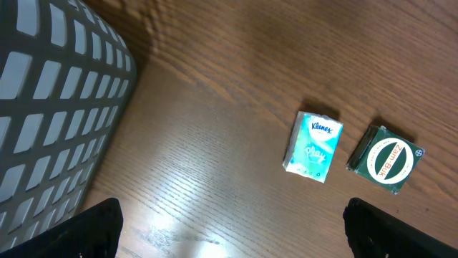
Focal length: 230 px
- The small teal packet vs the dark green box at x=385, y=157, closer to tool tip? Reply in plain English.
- the small teal packet
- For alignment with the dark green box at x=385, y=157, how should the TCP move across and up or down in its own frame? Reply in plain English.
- Go 18.6 cm to the right and 8.0 cm down.
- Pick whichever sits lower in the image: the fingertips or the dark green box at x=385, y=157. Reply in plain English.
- In the image, the fingertips appear lower than the dark green box at x=385, y=157.
